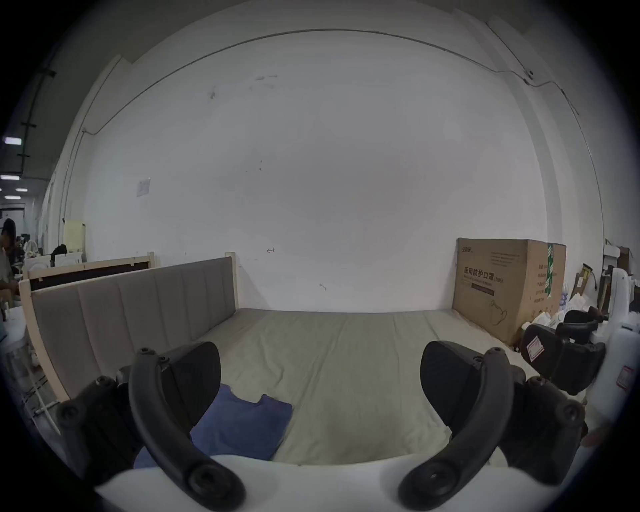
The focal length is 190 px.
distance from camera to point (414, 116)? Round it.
40 in.
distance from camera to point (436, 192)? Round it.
42 in.
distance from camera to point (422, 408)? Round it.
14 in.
